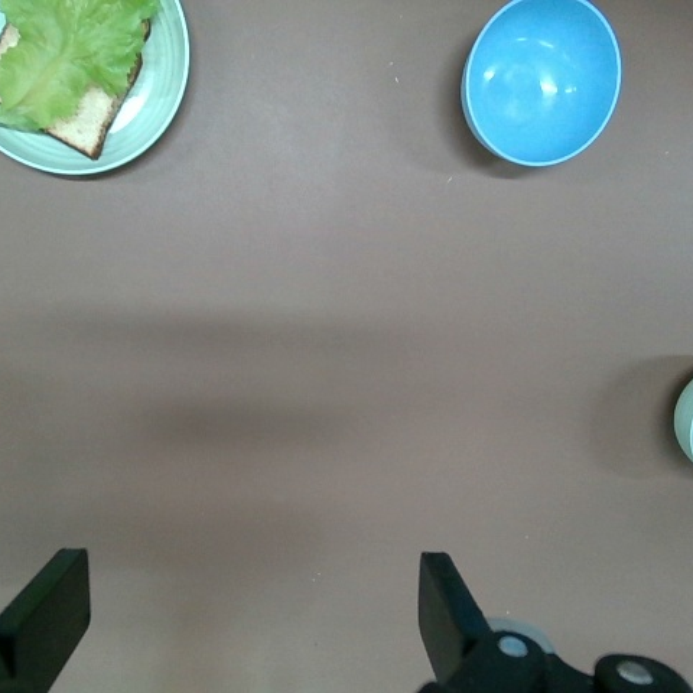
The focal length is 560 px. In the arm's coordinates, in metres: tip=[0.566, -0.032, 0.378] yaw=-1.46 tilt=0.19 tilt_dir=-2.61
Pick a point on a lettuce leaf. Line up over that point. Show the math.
Lettuce leaf: at (77, 44)
Spot straight below the gripper: (248, 313)
Offset right in the picture ≈ -0.126 m
Offset up in the picture ≈ 0.227 m
Picture right, in the arm's axes = (cos(yaw), sin(yaw)) = (cos(-1.46), sin(-1.46)) = (0.111, -0.994)
Picture up, in the arm's axes = (-sin(yaw), cos(yaw)) = (0.994, 0.111)
Move = offset right * picture right + offset up * picture up = -0.126 * (0.111, -0.994) + 0.227 * (0.994, 0.111) = (0.212, 0.150) m
Target = tip + move = (0.566, -0.032) + (0.212, 0.150) = (0.778, 0.118) m
Length of the move = sqrt(0.212^2 + 0.150^2) = 0.260 m
Already lined up (within 0.02 m)? 0.260 >= 0.02, so no
